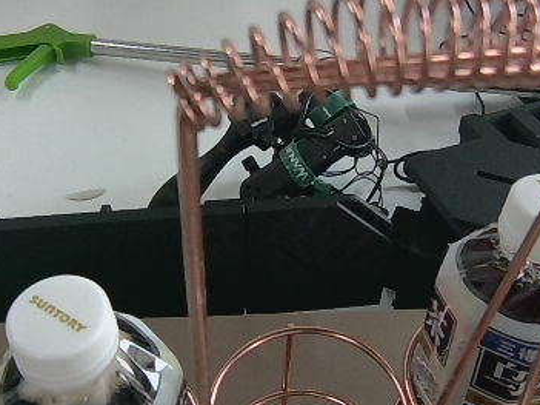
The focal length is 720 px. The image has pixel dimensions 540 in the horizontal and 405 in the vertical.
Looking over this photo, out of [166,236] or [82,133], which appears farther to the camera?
[82,133]

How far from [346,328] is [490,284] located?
20.8 cm

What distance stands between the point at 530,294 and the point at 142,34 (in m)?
0.707

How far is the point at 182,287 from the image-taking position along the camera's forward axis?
1.667ft

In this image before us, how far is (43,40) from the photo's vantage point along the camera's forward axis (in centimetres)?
81.4

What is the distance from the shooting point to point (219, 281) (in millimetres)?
510

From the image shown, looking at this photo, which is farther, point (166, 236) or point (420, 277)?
point (420, 277)

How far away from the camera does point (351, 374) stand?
0.440 metres

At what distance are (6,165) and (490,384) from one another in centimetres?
56.0

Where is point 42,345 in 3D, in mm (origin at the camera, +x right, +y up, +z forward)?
(-64, -40, 203)

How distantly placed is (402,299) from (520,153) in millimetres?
148

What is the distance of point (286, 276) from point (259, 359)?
83 millimetres

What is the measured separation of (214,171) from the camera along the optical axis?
2.082ft

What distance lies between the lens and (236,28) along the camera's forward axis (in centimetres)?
88.8

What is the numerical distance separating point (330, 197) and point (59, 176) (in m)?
0.329

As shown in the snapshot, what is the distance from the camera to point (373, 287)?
0.534 meters

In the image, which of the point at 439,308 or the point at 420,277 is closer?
the point at 439,308

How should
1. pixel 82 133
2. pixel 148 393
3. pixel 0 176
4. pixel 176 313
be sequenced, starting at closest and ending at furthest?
pixel 148 393
pixel 176 313
pixel 0 176
pixel 82 133

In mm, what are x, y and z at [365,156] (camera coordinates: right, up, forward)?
(85, 41, 634)

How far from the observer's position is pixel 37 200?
0.674 m

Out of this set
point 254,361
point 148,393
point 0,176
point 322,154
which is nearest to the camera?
point 148,393

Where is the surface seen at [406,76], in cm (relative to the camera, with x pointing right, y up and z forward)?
(2.4, 2.2, 12.4)

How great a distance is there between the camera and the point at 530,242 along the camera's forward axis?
0.192 m
